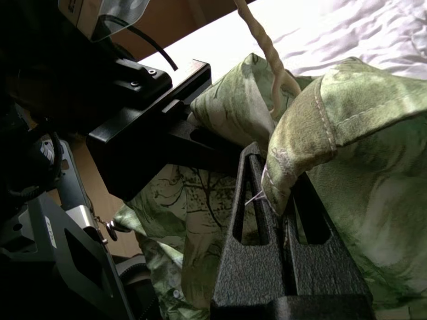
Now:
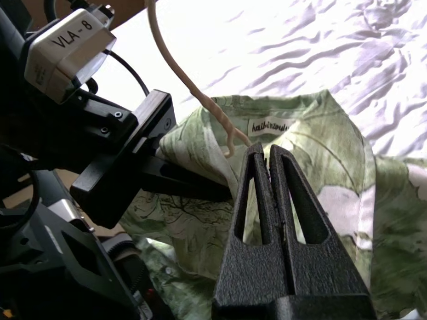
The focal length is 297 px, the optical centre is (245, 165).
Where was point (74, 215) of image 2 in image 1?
[89, 223]
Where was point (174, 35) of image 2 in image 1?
[214, 55]
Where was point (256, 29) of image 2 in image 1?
[295, 52]
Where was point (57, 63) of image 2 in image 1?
out of view
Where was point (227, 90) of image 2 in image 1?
hidden
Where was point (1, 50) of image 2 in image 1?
out of view
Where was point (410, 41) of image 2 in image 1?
out of view
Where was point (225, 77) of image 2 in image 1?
hidden
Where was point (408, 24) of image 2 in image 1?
out of view
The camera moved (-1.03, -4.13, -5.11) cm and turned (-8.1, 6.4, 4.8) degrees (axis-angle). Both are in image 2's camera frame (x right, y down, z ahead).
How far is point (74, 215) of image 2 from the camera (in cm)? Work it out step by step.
Match in image 1: (89, 223)
Lens distortion: small
Corrected for the turn = (89, 223) rotated by (8.1, -6.4, -4.8) degrees = (52, 198)
Parallax in x = 52 - 74 = -22 px
Pixels from centre = 52 - 245 = -193 px
Depth = (focal length × move right - pixels from centre × move ahead) / parallax = (297 × (-1.03) - (-193) × (-5.11)) / (-22) = (-305.91 - 986.23) / (-22) = -1292.14 / (-22) = 58.7 cm
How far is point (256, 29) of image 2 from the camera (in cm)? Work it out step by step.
Match in image 1: (295, 52)
Lens distortion: small
Corrected for the turn = (295, 52) rotated by (8.1, -6.4, -4.8) degrees = (252, 0)
Parallax in y = 0 - 29 = -29 px
Pixels from centre = 0 - 165 = -165 px
Depth = (focal length × move down - pixels from centre × move ahead) / parallax = (297 × (-4.13) - (-165) × (-5.11)) / (-29) = (-1226.61 - 843.15) / (-29) = -2069.76 / (-29) = 71.4 cm
